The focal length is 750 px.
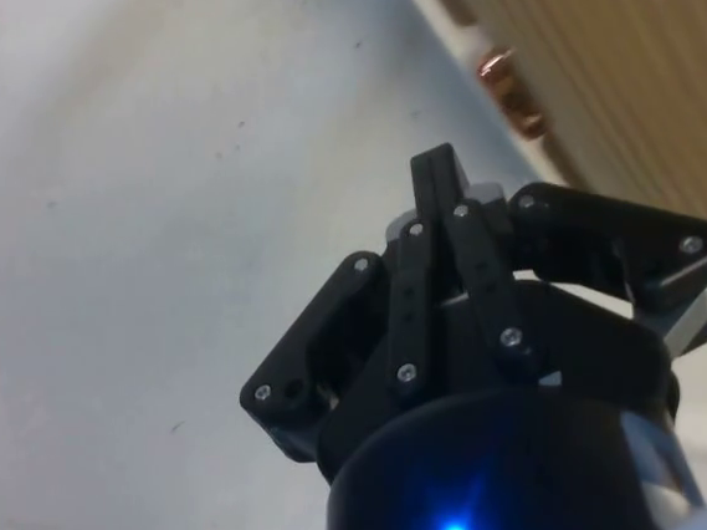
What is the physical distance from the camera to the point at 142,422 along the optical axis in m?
0.619

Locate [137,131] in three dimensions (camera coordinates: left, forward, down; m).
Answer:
(0.136, 0.478, -0.084)

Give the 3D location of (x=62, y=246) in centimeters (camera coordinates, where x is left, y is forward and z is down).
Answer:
(20.0, 52.3, -1.2)

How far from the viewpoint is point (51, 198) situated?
0.502m

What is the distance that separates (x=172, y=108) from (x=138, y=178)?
0.055m

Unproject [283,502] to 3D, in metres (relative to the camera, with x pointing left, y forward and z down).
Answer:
(0.063, 0.679, 0.215)

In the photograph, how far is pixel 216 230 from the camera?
20.47 inches

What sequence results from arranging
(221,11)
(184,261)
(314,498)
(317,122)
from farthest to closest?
(314,498) > (184,261) > (317,122) > (221,11)

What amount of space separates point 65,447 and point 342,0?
43.0 centimetres

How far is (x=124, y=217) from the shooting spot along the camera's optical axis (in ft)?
1.677

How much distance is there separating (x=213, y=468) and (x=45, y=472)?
14.3 centimetres

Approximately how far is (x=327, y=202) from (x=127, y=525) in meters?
0.386

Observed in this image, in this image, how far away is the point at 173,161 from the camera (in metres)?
0.490

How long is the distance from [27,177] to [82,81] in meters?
0.080

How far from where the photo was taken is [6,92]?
1.513 feet

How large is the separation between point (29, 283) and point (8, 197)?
0.226 feet

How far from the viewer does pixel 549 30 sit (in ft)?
0.912

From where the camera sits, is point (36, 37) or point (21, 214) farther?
point (21, 214)

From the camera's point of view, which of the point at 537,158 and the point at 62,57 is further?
the point at 62,57

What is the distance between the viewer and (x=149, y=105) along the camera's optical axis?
0.469 metres

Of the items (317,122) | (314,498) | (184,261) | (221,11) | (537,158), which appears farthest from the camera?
(314,498)

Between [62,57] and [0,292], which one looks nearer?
[62,57]

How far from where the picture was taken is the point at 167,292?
548 millimetres
